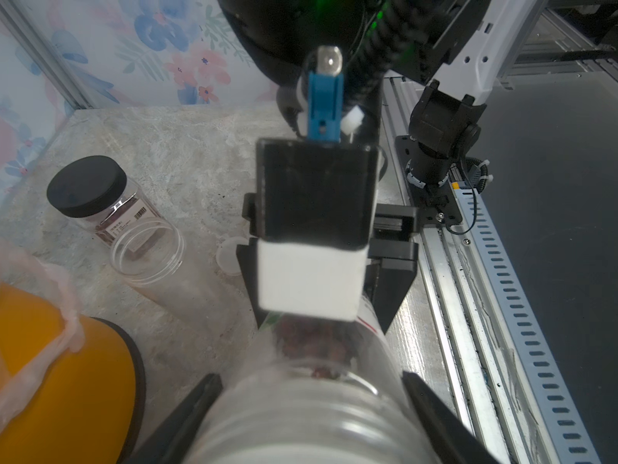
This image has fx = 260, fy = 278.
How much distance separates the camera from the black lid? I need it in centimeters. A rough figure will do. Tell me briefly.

The camera is 32 centimeters from the black lid.

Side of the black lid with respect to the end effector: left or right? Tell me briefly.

Pretty sure it's left.

